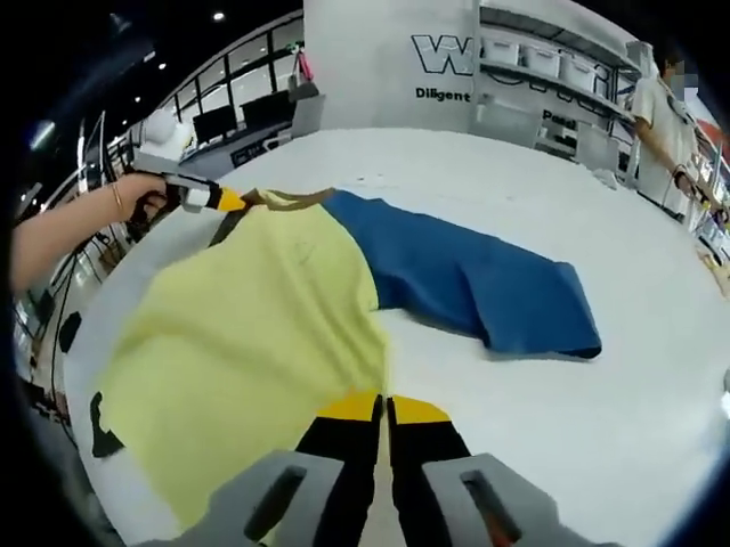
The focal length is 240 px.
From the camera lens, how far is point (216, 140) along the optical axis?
1876mm

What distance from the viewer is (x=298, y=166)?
45.3 centimetres

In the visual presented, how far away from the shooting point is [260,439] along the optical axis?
102 mm

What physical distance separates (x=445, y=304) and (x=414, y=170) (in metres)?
0.304

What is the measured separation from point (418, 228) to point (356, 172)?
0.217m

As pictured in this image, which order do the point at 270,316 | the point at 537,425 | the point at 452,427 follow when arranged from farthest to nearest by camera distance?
the point at 270,316 → the point at 537,425 → the point at 452,427

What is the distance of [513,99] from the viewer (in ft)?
4.891

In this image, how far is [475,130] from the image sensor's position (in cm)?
137.4

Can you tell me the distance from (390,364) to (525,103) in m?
2.627

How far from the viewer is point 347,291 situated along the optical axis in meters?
0.175

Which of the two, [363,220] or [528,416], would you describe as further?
[363,220]

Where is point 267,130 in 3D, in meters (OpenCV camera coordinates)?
(-1.029, -1.444, 1.719)

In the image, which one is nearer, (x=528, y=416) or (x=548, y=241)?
(x=528, y=416)

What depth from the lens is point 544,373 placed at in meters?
0.123

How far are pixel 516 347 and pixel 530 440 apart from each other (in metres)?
0.062

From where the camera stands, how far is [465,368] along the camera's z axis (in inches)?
5.29

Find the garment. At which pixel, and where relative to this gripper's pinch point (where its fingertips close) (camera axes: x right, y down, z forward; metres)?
(262, 342), offset (-0.088, -0.017, 0.017)

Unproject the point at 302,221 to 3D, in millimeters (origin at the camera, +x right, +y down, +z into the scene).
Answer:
(-87, -74, 261)
